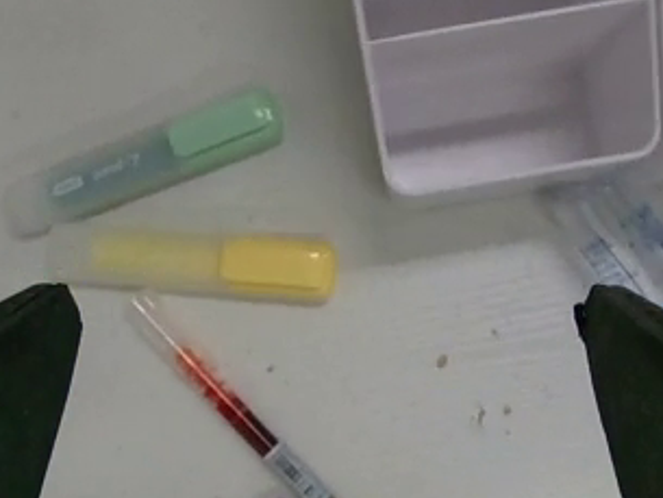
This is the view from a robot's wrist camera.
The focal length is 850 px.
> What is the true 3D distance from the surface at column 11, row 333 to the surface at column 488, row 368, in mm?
252
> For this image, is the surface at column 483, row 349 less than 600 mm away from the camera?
Yes
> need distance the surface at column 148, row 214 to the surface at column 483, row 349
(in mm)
150
